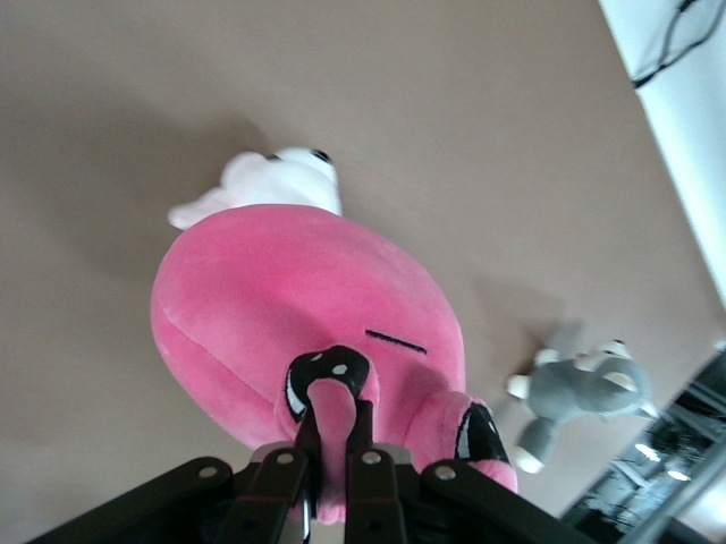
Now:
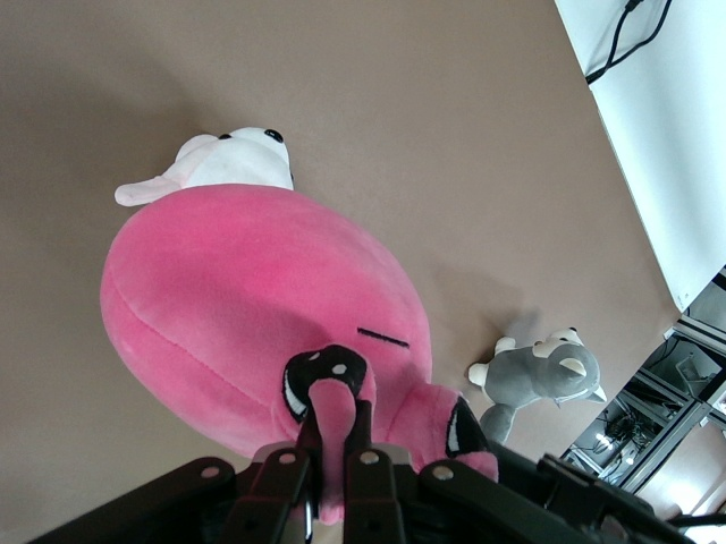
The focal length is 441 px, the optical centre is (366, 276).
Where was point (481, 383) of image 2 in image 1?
[521, 395]
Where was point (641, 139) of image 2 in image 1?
[693, 144]
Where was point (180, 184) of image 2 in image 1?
[229, 204]
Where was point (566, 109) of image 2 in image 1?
[613, 116]
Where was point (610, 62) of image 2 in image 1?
[661, 66]
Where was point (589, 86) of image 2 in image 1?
[636, 91]
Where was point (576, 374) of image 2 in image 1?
[622, 389]
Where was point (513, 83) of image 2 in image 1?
[557, 91]
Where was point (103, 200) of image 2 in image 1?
[155, 217]
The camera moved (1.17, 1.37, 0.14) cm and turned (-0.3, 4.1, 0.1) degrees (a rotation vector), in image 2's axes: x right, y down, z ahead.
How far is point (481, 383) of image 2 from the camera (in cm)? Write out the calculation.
Same point in image 1: (521, 395)
Lens distortion: small
Without the rotation = (521, 395) rotated by (0.3, -4.1, -0.1) degrees = (486, 390)
Shift in y = 390 - 383 = 7 px, too small to triangulate
Depth ≈ 78.5 cm
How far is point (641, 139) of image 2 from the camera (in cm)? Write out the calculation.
Same point in image 1: (693, 144)
Lens distortion: small
Without the rotation = (693, 144) rotated by (0.3, -4.1, -0.1) degrees = (647, 147)
Shift in y = 147 - 139 = 8 px, too small to triangulate
Depth ≈ 75.3 cm
